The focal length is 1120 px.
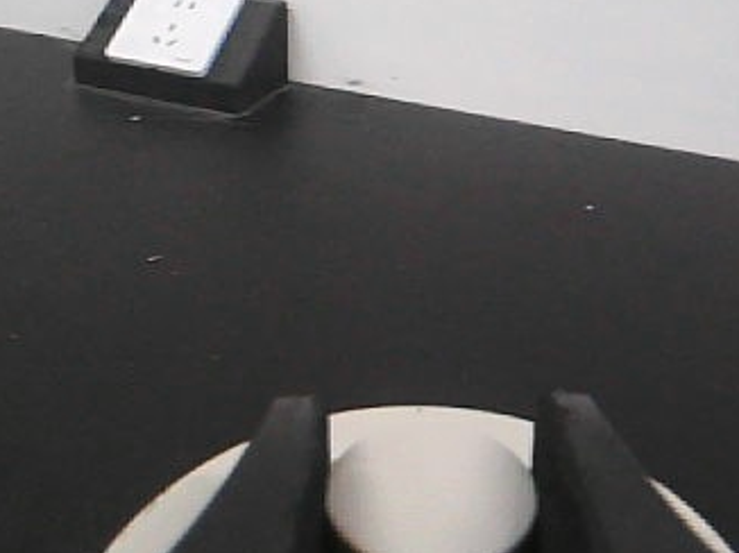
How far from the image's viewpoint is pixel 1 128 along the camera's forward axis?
0.822m

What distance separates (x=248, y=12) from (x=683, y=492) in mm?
547

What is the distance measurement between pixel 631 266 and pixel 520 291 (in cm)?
7.9

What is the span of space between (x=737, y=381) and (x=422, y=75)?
0.407 m

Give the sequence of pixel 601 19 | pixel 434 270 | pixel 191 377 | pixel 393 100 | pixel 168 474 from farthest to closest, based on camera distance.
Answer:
pixel 393 100
pixel 601 19
pixel 434 270
pixel 191 377
pixel 168 474

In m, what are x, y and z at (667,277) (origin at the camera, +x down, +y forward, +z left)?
(0.001, 0.660, -0.178)

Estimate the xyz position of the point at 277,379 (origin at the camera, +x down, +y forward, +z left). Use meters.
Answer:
(0.051, 0.560, 0.045)

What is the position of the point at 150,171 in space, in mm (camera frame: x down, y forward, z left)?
(-72, 766, 149)

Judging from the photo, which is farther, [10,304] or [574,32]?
[574,32]

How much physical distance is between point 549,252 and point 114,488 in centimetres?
31.0

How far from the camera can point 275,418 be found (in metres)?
0.117

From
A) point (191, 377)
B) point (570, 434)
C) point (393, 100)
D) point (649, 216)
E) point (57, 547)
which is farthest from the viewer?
point (393, 100)

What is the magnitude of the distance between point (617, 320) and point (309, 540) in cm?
53.5

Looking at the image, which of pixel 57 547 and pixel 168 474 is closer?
pixel 57 547

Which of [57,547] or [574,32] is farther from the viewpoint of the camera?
[574,32]

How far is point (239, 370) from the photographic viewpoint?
0.567 meters

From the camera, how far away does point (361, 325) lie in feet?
1.985

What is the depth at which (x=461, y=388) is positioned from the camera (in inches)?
22.02

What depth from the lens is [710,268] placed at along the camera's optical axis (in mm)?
673

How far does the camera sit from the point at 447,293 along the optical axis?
2.092 feet

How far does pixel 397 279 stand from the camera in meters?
0.648

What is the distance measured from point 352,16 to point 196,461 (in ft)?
1.570

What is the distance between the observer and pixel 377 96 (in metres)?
0.903
